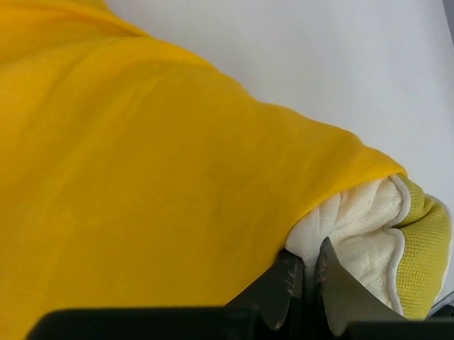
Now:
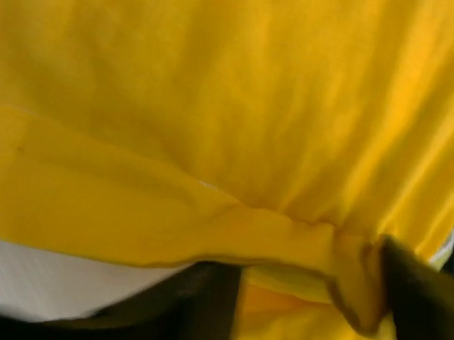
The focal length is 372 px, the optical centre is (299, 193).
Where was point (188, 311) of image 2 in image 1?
on the gripper
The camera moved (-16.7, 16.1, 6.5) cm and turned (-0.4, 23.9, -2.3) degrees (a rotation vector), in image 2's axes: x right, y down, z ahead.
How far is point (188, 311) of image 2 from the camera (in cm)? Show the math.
Same point in image 1: it moves with the camera, so can't triangulate
Estimated depth ≈ 8.4 cm
